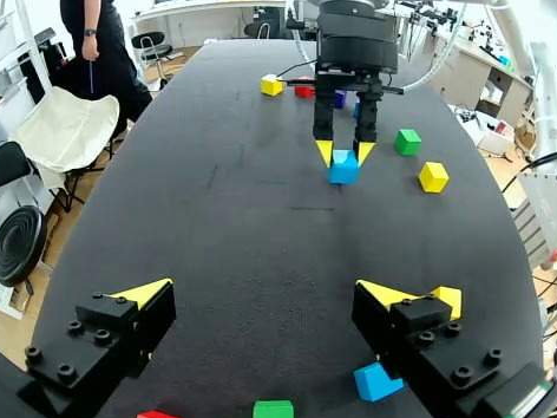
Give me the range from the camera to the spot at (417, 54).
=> About 1822mm.
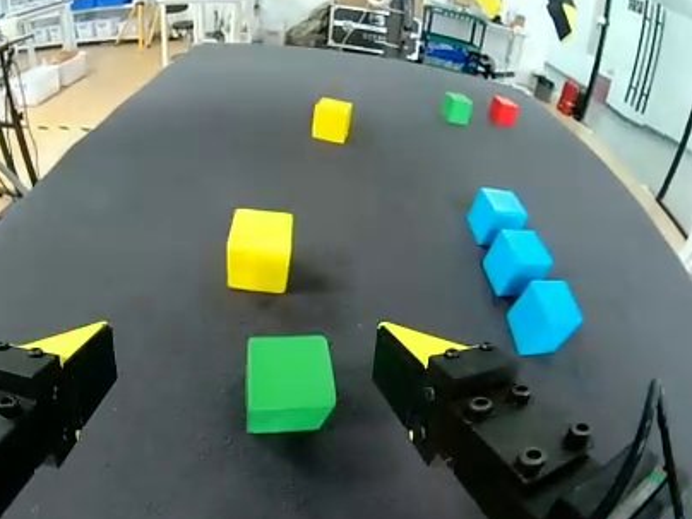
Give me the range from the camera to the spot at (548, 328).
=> About 169mm.
